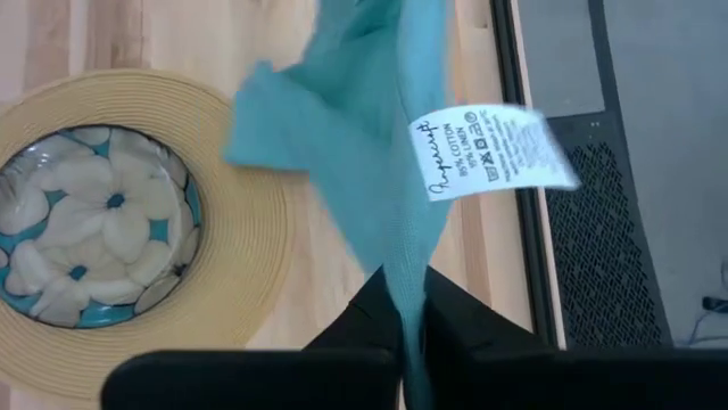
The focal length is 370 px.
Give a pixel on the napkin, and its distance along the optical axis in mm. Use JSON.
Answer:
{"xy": [404, 289], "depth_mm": 83}

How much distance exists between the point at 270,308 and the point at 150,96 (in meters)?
0.28

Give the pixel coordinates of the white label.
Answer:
[489,149]

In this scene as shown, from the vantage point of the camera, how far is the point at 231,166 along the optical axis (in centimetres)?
43.3

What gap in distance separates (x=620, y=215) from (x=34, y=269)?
0.94 meters

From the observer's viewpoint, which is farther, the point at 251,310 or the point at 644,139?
the point at 644,139

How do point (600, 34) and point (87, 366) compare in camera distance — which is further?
point (600, 34)

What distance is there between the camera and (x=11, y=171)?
37.6cm

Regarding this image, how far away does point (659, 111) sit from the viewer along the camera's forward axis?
1.50 metres

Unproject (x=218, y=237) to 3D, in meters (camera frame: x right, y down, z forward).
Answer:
(-0.169, 0.033, 0.419)

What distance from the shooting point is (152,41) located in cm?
44.1

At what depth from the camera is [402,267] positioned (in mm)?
95

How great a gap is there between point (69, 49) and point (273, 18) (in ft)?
0.78

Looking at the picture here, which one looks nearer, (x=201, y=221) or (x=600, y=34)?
(x=201, y=221)

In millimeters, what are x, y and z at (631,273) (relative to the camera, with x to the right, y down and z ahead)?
(535, 132, 737)

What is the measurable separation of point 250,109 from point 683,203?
173.4 cm

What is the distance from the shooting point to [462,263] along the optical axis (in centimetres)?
46.2

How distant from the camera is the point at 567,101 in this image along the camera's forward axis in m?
1.44

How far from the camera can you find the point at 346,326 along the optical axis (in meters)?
0.07
